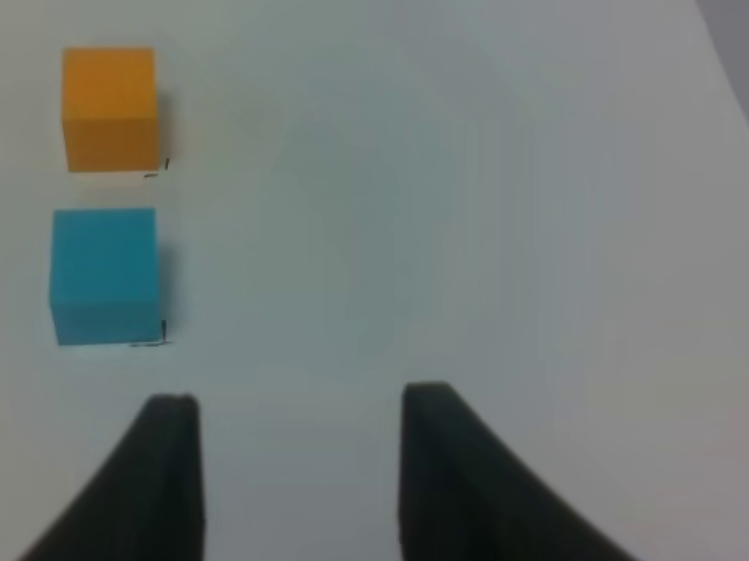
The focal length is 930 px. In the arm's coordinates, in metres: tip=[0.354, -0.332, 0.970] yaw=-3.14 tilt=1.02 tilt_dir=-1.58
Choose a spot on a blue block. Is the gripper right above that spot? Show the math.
Blue block: at (106, 275)
Where the gripper would land: below the image
Error right in the image ≈ -0.057 m
Error up in the image ≈ 0.140 m
Image right, in the arm's axes = (cos(yaw), sin(yaw)) = (cos(-3.14), sin(-3.14)) = (-1.000, -0.002)
Image up, in the arm's axes = (-sin(yaw), cos(yaw)) = (0.002, -1.000)
Move = error right * image right + error up * image up = -0.057 * (-1.000, -0.002) + 0.140 * (0.002, -1.000) = (0.057, -0.140) m
New position = tip + move = (0.354, -0.332) + (0.057, -0.140) = (0.411, -0.472) m
Distance to move = sqrt(0.057^2 + (-0.140)^2) = 0.151 m
Lined up (within 0.02 m)? 0.151 >= 0.02, so no
